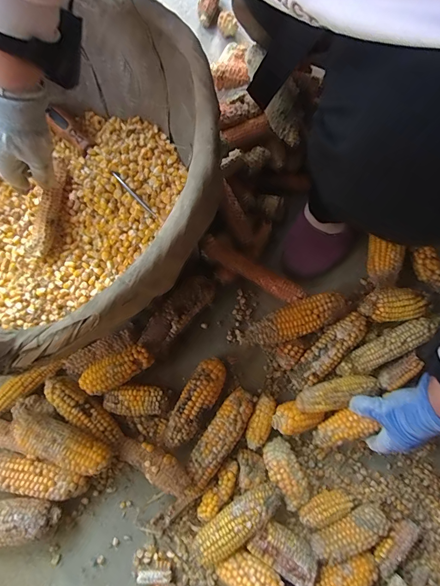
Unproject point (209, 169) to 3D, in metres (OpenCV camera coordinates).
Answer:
(-0.009, -0.116, 0.325)

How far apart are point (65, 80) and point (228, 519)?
0.57 metres

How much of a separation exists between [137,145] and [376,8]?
0.39m

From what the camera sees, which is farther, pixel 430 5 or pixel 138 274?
pixel 138 274

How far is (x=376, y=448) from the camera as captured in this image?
1.464 feet

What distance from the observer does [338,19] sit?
0.19 m

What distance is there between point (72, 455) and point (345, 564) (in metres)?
0.39

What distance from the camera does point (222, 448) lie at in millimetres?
464

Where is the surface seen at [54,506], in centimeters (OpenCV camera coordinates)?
(-22.0, 28.3, 45.3)

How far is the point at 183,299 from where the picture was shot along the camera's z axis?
50.9cm

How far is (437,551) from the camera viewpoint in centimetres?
49.5

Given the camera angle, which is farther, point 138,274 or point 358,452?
point 358,452

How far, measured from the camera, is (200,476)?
456mm

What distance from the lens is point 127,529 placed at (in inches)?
18.87

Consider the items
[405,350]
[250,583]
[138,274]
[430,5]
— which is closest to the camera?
[430,5]

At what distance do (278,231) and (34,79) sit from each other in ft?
1.24

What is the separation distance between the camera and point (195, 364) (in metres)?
0.53

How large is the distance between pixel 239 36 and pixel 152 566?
0.89 m

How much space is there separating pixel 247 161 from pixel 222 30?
30.0 cm

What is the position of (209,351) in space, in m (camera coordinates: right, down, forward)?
(-0.016, 0.092, 0.538)

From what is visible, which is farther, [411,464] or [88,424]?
[411,464]

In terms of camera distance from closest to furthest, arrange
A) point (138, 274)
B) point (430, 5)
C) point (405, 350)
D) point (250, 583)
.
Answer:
point (430, 5)
point (138, 274)
point (250, 583)
point (405, 350)

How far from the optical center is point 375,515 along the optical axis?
46.5cm
